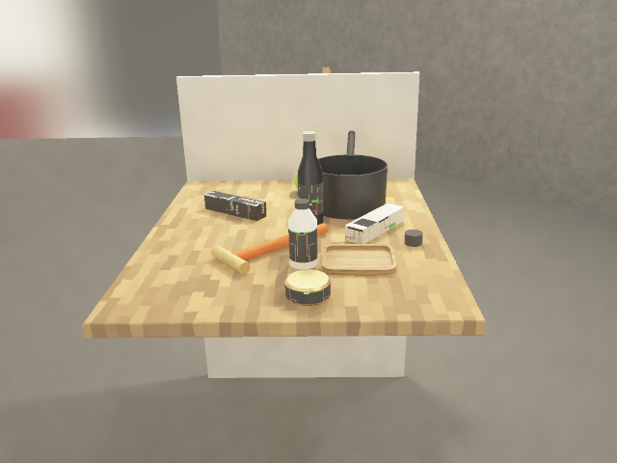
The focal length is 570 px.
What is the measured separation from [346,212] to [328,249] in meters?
0.201

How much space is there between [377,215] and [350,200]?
9.7 cm

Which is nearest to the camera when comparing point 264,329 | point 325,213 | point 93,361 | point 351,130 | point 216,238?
point 264,329

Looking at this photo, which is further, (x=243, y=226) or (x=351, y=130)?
(x=351, y=130)

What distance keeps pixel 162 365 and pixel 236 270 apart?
3.885 feet

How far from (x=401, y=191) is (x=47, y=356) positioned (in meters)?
1.559

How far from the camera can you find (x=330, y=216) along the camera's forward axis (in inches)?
56.65

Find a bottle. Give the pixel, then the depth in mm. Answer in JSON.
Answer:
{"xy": [303, 236], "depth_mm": 1142}

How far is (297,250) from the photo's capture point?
3.793ft

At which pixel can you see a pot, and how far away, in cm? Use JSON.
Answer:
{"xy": [353, 189], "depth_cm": 139.4}

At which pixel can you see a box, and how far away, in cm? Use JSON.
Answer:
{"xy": [235, 205], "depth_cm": 145.1}

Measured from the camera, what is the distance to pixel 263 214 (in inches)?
56.84

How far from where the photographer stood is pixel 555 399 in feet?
6.363

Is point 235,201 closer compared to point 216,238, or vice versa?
point 216,238

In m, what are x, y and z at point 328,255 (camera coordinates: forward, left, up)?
(1.225, -0.042, -0.051)

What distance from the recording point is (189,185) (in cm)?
171.3

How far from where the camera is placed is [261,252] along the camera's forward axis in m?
1.222

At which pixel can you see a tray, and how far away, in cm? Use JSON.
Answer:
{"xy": [359, 259], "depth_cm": 119.9}

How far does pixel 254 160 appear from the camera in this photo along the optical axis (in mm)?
1777

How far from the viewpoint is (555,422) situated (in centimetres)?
183.5

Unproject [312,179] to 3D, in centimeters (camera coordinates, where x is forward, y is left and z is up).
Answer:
(131.1, -1.0, 11.9)
